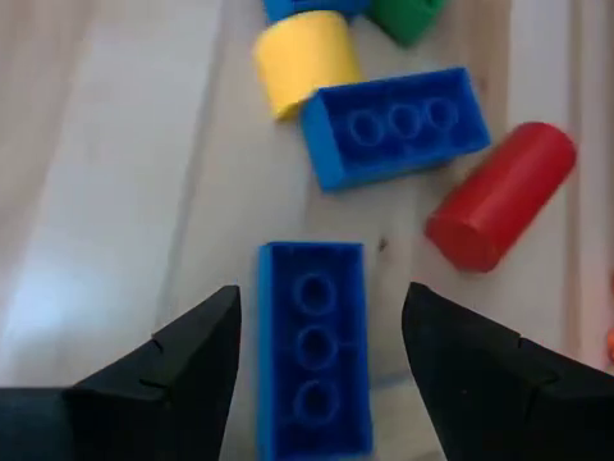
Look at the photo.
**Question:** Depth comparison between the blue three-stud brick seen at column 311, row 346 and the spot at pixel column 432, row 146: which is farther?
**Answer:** The spot at pixel column 432, row 146.

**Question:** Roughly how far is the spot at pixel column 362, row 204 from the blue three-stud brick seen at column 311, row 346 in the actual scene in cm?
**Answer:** 6.2 cm.

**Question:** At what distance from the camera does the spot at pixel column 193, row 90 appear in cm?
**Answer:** 14.7 cm.

